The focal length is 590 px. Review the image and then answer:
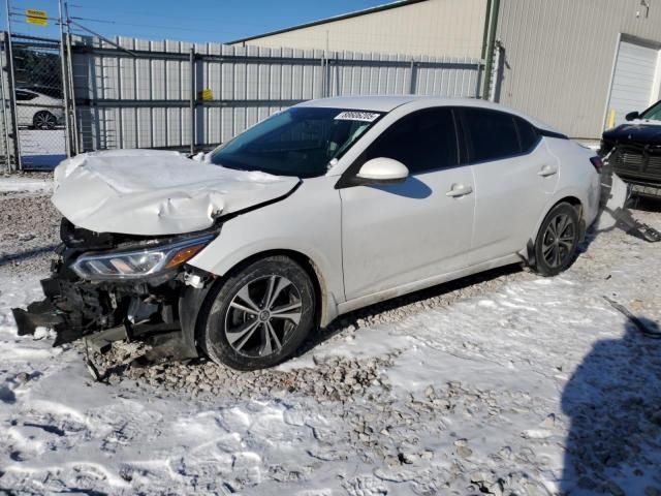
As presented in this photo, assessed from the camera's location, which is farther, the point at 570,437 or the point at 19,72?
the point at 19,72

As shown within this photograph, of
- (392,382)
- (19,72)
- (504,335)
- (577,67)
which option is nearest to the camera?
(392,382)

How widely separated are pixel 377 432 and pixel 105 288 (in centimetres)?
165

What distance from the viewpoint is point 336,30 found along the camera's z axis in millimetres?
24188

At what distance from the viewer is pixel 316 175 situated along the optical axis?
149 inches

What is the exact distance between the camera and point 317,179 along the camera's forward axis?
3.72 m

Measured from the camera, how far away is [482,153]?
15.3 ft

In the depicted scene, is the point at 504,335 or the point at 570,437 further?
the point at 504,335

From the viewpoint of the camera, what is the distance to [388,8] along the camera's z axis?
1983 centimetres

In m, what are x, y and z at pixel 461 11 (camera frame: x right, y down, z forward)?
(3.72, -6.72, 16.66)

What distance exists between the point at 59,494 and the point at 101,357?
4.22ft

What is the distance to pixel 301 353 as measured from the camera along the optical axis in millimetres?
3881

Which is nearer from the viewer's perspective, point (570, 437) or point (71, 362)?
point (570, 437)

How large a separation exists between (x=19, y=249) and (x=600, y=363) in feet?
17.1

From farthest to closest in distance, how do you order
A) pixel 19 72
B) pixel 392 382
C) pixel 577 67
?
pixel 577 67 → pixel 19 72 → pixel 392 382

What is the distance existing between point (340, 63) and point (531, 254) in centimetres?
914

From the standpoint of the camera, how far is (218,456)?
2.80 meters

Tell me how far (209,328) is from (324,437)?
0.90 metres

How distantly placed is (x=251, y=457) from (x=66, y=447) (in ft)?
2.91

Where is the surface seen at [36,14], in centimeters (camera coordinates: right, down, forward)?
(-470, -373, 937)

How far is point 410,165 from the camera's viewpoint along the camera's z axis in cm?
416

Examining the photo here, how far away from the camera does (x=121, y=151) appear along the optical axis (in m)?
4.62

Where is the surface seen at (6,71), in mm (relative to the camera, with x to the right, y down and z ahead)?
(-5252, -2856, 9492)
